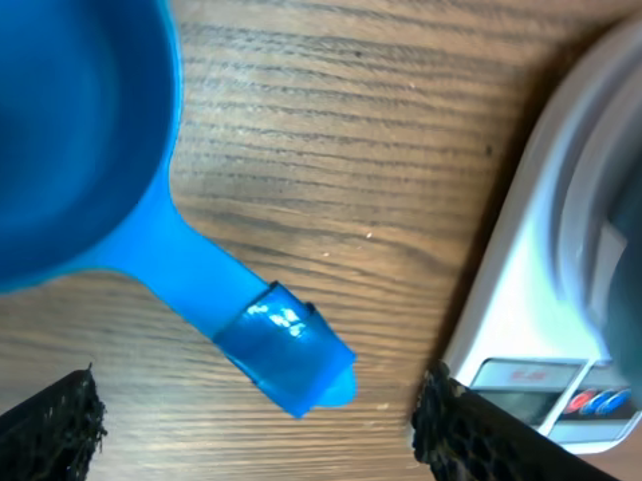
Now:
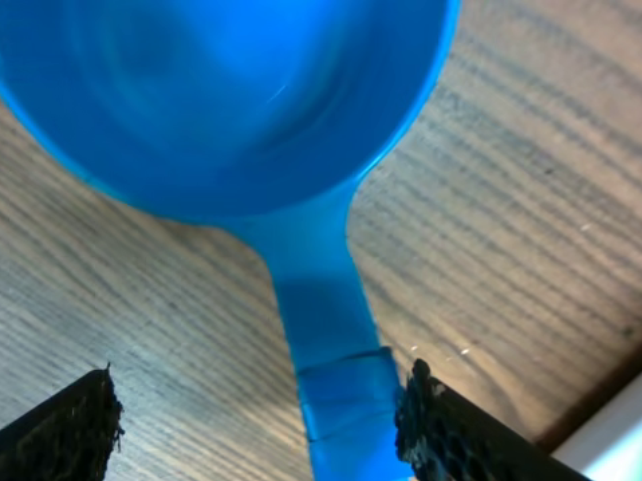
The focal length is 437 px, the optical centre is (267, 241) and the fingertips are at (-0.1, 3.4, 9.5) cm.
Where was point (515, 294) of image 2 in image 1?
[385, 168]
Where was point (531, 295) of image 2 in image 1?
[398, 162]
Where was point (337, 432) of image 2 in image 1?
[271, 365]
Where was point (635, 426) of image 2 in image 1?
[523, 220]
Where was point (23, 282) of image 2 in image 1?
out of view
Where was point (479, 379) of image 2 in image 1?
[392, 250]
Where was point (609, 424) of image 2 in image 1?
[504, 231]
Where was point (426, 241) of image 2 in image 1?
[288, 164]
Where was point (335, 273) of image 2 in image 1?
[195, 254]
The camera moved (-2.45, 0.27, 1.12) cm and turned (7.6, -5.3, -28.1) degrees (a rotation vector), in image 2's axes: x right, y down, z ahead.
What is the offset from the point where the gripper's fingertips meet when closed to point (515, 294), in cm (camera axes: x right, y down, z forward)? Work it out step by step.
Same point in image 1: (385, 168)
Lens distortion: small
Without the rotation = (385, 168) rotated by (-7.6, 5.3, 28.1) degrees = (435, 299)
Parallax in x = 435 - 515 = -80 px
Pixels from centre = 435 - 267 = 168 px
Depth = (focal length * move right - pixels from centre * move ahead) / parallax = (437 * (-2.45) - 168 * 1.12) / (-80) = (-1070.65 - 188.16) / (-80) = -1258.81 / (-80) = 15.7 cm
Right of the camera = (x - centre x) * depth / focal length = (515 - 267) * 15.7 / 437 = 8.9 cm
Down from the camera = (y - centre y) * depth / focal length = (294 - 241) * 15.7 / 437 = 1.9 cm
Offset = (right, down, depth) - fingertips = (8.9, 1.9, 15.7) - (-0.1, 3.4, 9.5) = (9.0, -1.5, 6.2) cm
Between the fingers? no
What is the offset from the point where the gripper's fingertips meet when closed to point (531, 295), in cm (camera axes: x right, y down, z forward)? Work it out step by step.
Same point in image 1: (398, 162)
Lens distortion: small
Without the rotation = (398, 162) rotated by (-7.6, 5.3, 28.1) degrees = (450, 299)
Parallax in x = 450 - 531 = -81 px
Pixels from centre = 450 - 267 = 183 px
Depth = (focal length * move right - pixels from centre * move ahead) / parallax = (437 * (-2.45) - 183 * 1.12) / (-81) = (-1070.65 - 204.96) / (-81) = -1275.61 / (-81) = 15.7 cm
Right of the camera = (x - centre x) * depth / focal length = (531 - 267) * 15.7 / 437 = 9.5 cm
Down from the camera = (y - centre y) * depth / focal length = (295 - 241) * 15.7 / 437 = 1.9 cm
Offset = (right, down, depth) - fingertips = (9.5, 1.9, 15.7) - (-0.1, 3.4, 9.5) = (9.6, -1.5, 6.2) cm
Between the fingers? no
